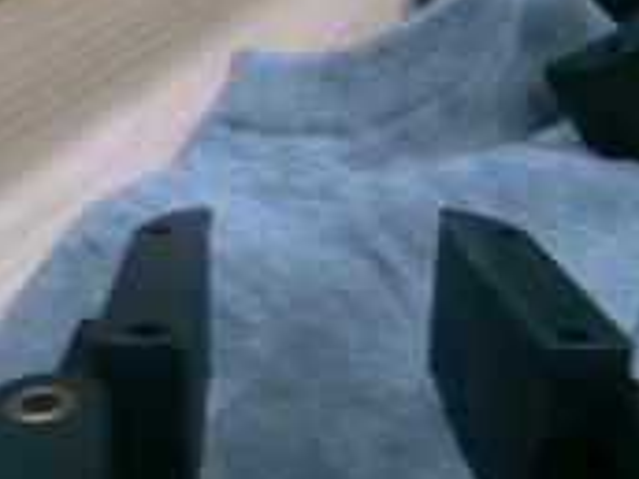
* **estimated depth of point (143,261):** 8.2 centimeters.
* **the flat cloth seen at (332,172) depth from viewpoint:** 13.4 centimeters.
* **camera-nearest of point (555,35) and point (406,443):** Point (406,443).
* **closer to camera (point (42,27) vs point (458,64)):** Point (458,64).
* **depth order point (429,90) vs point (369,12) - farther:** Point (369,12).
